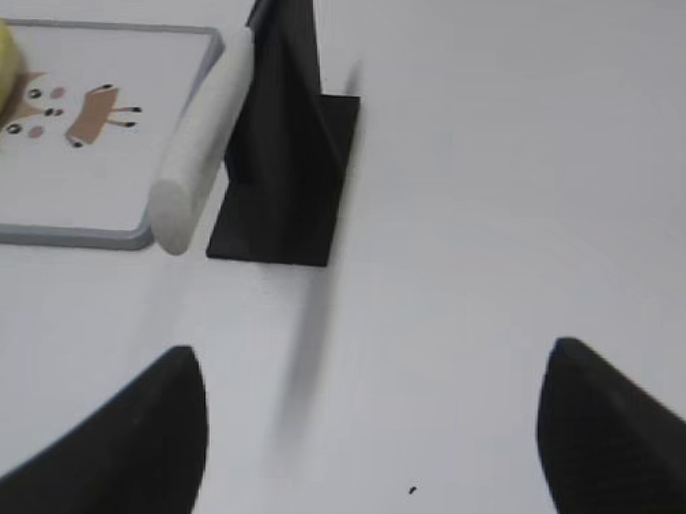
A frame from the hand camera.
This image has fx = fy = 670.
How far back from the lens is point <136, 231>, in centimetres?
Approx. 44.3 centimetres
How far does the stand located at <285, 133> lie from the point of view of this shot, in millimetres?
Approx. 411 millimetres
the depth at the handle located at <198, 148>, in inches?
Approx. 11.4 inches
